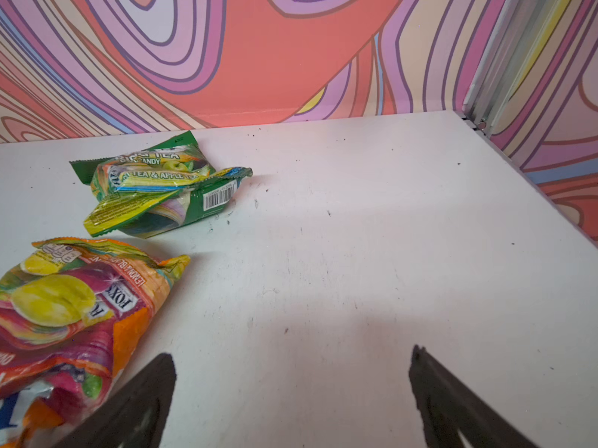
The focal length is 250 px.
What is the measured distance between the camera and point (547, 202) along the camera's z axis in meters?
0.24

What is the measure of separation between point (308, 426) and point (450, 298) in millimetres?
124

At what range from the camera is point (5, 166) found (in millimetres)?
320

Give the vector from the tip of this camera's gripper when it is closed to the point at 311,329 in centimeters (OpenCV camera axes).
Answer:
(1.3, 1.7, 7.7)

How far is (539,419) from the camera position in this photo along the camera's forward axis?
0.455 feet

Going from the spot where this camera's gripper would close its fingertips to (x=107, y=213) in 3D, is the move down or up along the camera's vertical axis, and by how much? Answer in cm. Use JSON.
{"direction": "up", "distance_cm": 5.7}

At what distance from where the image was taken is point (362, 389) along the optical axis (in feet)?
0.49

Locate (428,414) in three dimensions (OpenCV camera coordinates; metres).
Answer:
(0.043, 0.059, 0.086)

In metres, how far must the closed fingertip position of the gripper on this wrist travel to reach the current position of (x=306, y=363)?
0.07

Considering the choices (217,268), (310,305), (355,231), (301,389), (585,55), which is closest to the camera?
(301,389)

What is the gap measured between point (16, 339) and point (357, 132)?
0.36 metres

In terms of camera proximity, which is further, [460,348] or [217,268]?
[217,268]

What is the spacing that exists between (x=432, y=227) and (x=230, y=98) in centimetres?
32.6

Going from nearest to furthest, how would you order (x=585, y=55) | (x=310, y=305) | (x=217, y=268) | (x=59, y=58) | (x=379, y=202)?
(x=310, y=305) → (x=217, y=268) → (x=379, y=202) → (x=585, y=55) → (x=59, y=58)

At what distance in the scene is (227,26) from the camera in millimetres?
321

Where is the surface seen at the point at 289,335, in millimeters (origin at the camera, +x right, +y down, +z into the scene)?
(-7, 70, 169)

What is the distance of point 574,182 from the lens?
0.29m

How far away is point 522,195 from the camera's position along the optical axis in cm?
25.0

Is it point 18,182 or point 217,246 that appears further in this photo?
point 18,182

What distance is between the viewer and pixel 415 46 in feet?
1.15

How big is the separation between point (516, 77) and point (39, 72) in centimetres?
66.1

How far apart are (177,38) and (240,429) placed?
0.41m

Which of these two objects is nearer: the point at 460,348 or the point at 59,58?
the point at 460,348

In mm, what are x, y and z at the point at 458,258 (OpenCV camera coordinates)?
(126, 26, 205)

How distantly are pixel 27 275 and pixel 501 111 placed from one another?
1.837ft

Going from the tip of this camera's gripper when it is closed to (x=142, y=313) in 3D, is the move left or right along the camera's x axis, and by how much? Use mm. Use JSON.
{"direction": "left", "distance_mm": 92}

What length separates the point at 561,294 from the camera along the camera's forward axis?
18.4 centimetres
